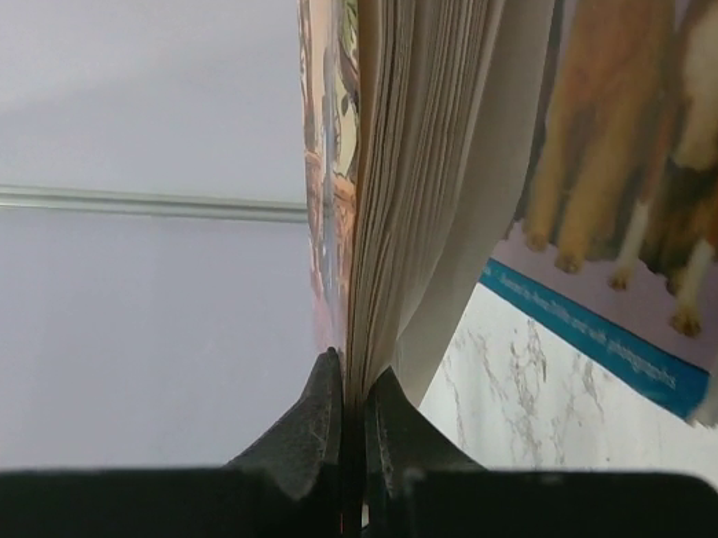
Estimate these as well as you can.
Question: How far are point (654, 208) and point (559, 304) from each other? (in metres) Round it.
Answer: 0.04

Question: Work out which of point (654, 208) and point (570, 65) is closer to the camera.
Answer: point (654, 208)

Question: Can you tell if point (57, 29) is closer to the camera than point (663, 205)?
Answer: No

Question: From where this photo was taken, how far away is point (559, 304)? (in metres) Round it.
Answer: 0.17

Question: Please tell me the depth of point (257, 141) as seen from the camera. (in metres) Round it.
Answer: 0.66

